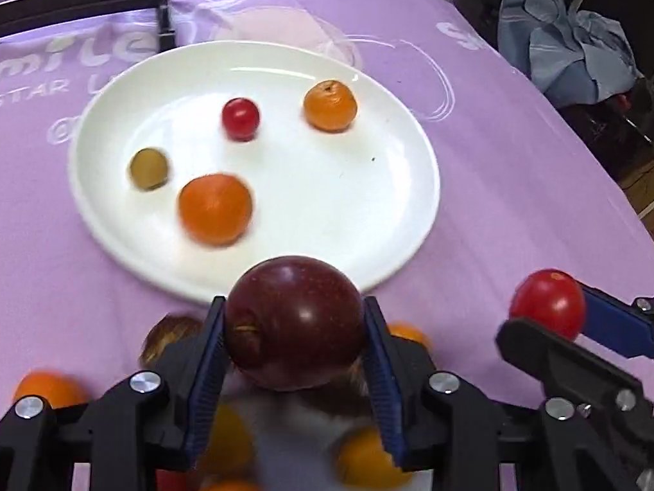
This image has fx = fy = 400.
<question>Using a heat-style depth colormap where near is light and far is dark, would the red tomato seen at (550,297) or the orange-yellow fruit seen at (329,105) be the darker patch? Answer the orange-yellow fruit seen at (329,105) or the red tomato seen at (550,297).</question>
<answer>the orange-yellow fruit</answer>
<question>Seen from the camera, does reaching the orange-yellow fruit seen at (329,105) from its right put the hand between the large orange seen at (215,204) and the orange-yellow fruit seen at (329,105)?</question>
<answer>no</answer>
<question>Where would the large orange seen at (215,204) land, top or bottom, once the image is given a quarter-turn clockwise?</question>
<answer>top</answer>
<question>Pulled directly away from the camera, would the orange-yellow fruit seen at (329,105) lead the way ahead of the red tomato seen at (550,297)?</question>
<answer>yes</answer>
<question>Which is horizontally closer to the image's left edge, the red tomato seen at (550,297) or the orange-yellow fruit seen at (329,105)?</question>
<answer>the orange-yellow fruit</answer>
<question>After mirroring the image left-to-right, which would appear higher, the red tomato seen at (550,297) or the large orange seen at (215,204)?</question>
<answer>the large orange</answer>
